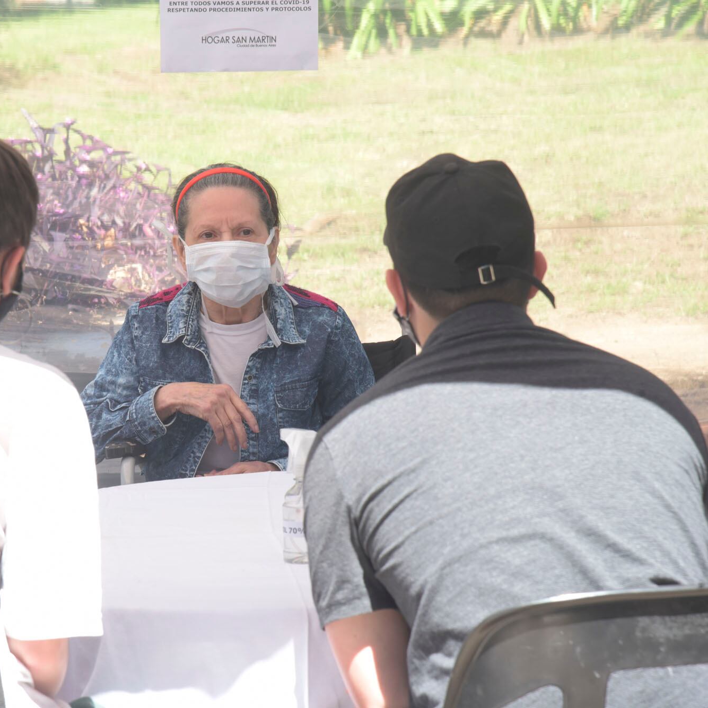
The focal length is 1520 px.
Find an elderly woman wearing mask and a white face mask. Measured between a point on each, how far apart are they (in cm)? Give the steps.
Elderly woman wearing mask: pixel (224, 344), depth ≈ 272.2 cm
White face mask: pixel (230, 269), depth ≈ 264.9 cm
Gap in the image plane ≈ 13.1 cm
Depth gap = 272.2 - 264.9 = 7.3 cm
Distance = √(gap in the image plane² + depth gap²) = √(13.1² + 7.3²) = 15.0 cm
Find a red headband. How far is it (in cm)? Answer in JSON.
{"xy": [220, 173], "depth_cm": 273.2}
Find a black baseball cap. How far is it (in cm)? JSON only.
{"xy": [460, 226], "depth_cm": 169.2}
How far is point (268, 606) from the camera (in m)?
1.839
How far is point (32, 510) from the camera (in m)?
1.664
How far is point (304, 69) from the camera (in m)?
3.273
